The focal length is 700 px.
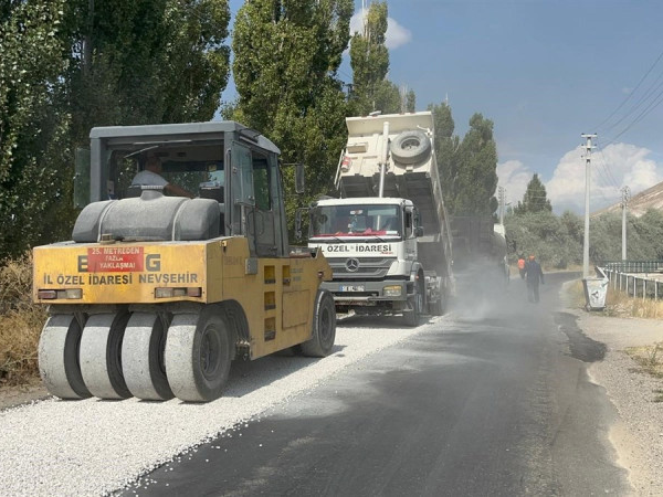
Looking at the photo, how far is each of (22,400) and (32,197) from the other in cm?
448

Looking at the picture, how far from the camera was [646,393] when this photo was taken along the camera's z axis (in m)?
8.04

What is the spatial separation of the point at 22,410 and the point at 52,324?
0.95 metres

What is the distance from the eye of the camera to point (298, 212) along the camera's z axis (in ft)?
58.0

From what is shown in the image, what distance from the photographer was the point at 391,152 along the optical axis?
17119 millimetres

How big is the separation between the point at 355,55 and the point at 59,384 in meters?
28.5

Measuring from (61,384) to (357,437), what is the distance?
3401mm

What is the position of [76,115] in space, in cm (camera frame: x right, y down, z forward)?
(-453, -237, 1267)

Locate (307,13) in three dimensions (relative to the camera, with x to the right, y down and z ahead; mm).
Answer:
(-695, -6930, 20638)

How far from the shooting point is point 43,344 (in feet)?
24.7

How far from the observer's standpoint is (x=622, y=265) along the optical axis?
3929 cm

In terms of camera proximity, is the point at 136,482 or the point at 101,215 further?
the point at 101,215

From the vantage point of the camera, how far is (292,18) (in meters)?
20.7

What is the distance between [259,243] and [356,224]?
634 centimetres

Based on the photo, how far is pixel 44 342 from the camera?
751cm

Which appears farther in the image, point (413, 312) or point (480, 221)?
point (480, 221)

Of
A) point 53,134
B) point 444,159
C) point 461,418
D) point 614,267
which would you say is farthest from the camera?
point 444,159

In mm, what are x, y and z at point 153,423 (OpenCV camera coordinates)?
(-1647, 1620, 6538)

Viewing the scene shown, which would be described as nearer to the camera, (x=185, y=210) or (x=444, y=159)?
(x=185, y=210)

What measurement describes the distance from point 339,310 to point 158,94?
5.95m

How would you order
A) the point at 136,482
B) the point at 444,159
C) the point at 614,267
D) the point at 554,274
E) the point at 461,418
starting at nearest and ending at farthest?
the point at 136,482 → the point at 461,418 → the point at 614,267 → the point at 444,159 → the point at 554,274

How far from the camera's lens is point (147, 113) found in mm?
14667

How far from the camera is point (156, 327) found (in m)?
7.44
